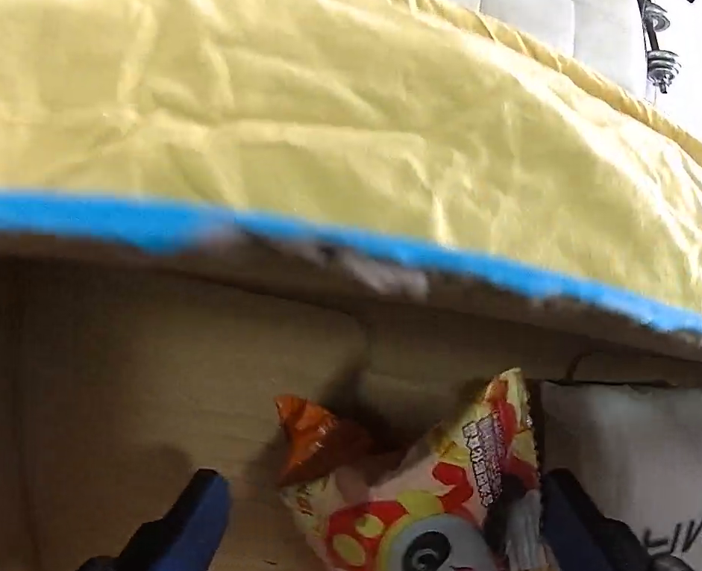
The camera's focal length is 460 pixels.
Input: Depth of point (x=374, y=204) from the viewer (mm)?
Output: 141 mm
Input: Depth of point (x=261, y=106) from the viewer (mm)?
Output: 139 mm
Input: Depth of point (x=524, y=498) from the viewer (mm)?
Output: 101 mm
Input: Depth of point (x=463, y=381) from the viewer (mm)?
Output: 152 mm
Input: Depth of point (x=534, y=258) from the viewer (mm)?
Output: 146 mm
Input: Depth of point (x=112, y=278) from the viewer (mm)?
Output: 129 mm
